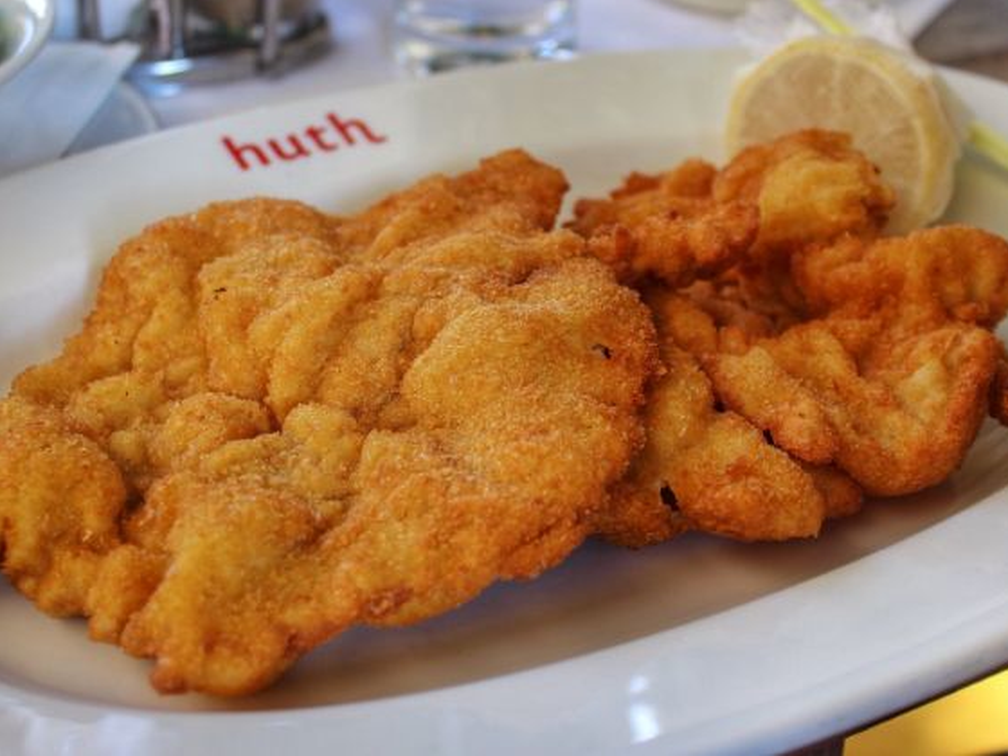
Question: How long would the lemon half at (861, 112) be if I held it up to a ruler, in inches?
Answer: About 2.2 inches.

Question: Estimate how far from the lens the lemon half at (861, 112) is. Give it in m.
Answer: About 0.570 meters.

